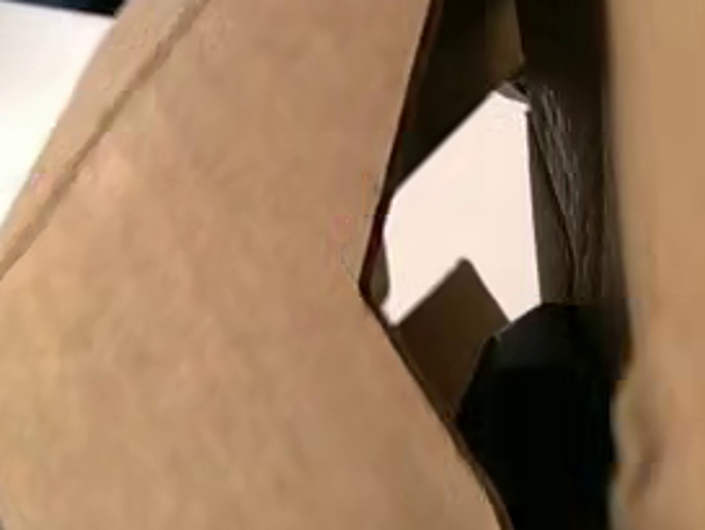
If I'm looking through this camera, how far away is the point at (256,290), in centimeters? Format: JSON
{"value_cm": 6.2}
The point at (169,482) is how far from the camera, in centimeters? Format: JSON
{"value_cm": 6.5}
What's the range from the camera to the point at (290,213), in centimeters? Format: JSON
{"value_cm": 6.0}
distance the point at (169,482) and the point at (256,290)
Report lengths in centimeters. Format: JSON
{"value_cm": 1.3}
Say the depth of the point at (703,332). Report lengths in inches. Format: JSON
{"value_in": 2.2}
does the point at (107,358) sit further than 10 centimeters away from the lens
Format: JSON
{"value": false}
